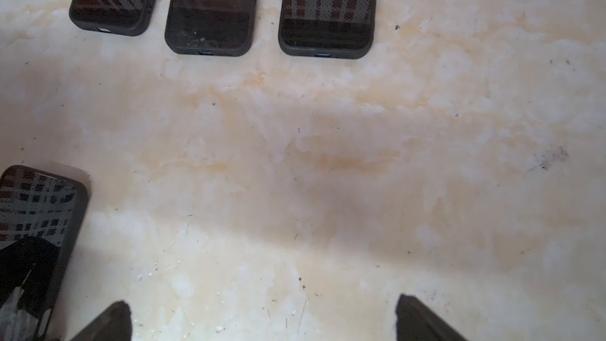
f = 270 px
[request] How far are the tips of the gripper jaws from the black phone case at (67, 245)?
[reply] 18.8 cm
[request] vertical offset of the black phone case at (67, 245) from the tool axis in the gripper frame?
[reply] down: 5.7 cm
